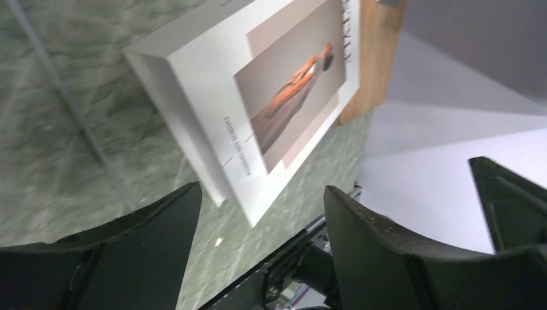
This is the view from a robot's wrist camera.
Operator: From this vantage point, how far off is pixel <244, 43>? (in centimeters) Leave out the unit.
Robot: 16.8
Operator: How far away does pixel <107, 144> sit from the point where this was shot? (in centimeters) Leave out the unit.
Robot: 16.2
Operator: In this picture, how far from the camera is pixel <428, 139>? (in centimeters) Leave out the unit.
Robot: 57.0
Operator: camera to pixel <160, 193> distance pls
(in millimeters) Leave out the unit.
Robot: 205
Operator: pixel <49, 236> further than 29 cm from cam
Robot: No
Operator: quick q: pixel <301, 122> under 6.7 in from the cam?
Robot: No
